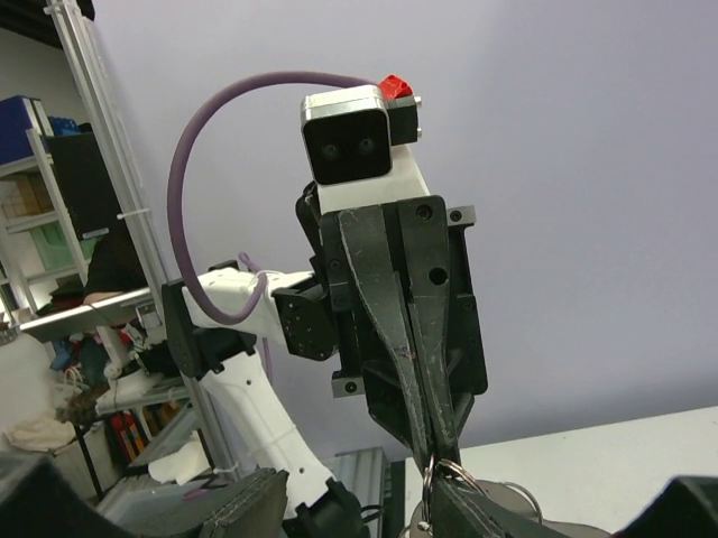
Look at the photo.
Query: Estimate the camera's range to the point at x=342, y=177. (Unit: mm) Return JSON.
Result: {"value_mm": 216}
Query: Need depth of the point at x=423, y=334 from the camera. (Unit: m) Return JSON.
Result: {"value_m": 0.158}
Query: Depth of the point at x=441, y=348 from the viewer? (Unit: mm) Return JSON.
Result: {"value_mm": 155}
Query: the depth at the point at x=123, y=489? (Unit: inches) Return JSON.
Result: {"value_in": 32.9}
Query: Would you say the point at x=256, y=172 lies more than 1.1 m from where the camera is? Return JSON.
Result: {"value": false}
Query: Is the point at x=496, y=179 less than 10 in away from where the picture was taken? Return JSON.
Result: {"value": false}
